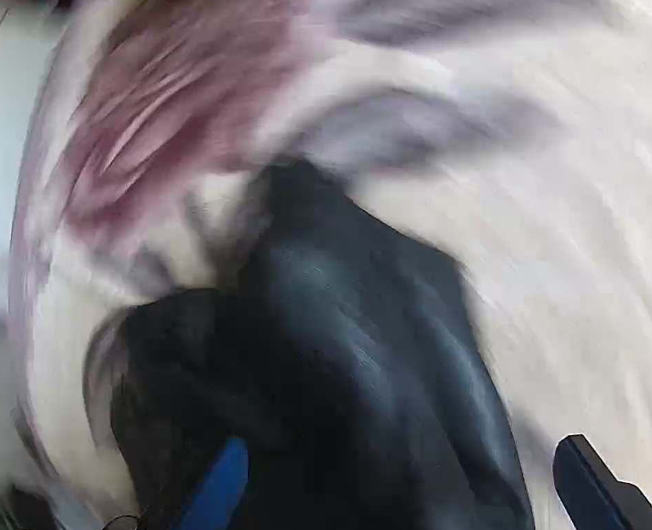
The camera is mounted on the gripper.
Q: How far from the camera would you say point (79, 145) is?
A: Approximately 305 mm.
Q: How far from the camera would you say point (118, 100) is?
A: Approximately 283 mm.
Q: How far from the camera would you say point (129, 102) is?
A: Approximately 273 mm.
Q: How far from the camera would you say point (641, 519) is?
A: Approximately 57 mm.
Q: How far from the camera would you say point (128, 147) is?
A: Approximately 260 mm.
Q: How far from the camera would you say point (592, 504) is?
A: Approximately 72 mm.
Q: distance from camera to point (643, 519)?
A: Approximately 57 mm.
